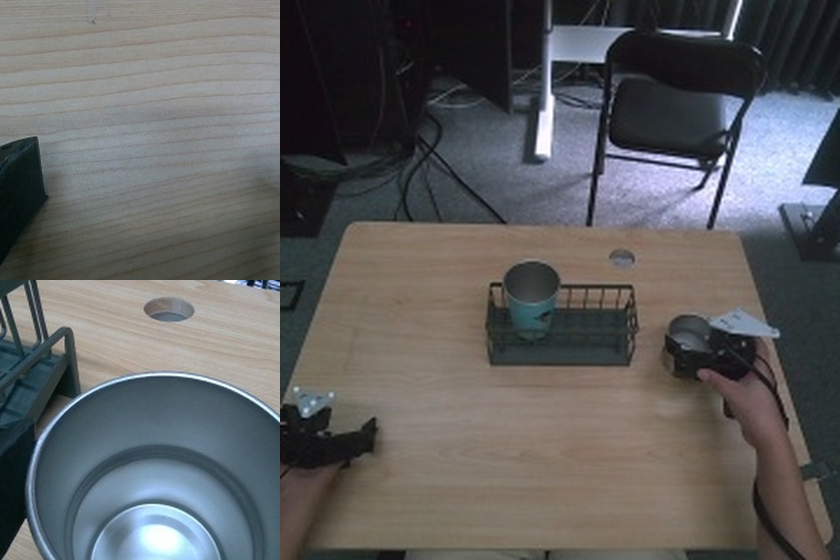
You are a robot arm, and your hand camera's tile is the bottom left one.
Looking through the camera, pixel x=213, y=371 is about 24.4 cm away.
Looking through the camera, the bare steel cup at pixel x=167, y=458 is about 11.5 cm away.
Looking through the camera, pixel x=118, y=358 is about 25.5 cm away.
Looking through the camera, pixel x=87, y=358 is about 25.5 cm away.
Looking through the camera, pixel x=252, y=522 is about 9.9 cm away.
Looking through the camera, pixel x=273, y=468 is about 9.1 cm away.
